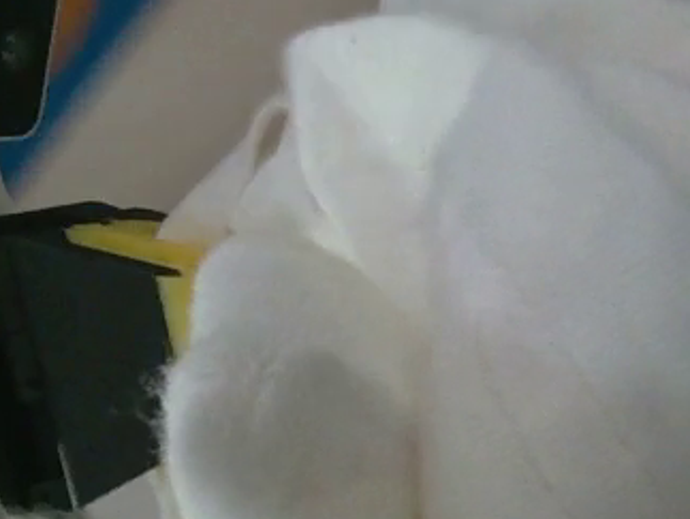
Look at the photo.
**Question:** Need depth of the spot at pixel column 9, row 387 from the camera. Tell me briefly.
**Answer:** Its depth is about 19.5 centimetres.

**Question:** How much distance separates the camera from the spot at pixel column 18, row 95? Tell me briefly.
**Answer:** About 21.1 centimetres from the camera.

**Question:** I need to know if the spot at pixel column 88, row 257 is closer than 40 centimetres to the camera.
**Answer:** Yes

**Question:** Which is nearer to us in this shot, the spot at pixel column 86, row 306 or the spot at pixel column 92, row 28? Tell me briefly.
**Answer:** The spot at pixel column 86, row 306 is the nearer one.

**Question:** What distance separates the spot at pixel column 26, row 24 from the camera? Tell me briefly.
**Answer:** I'd estimate 20.7 centimetres.

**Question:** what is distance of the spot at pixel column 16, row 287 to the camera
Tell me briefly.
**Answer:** 18.7 centimetres from the camera.

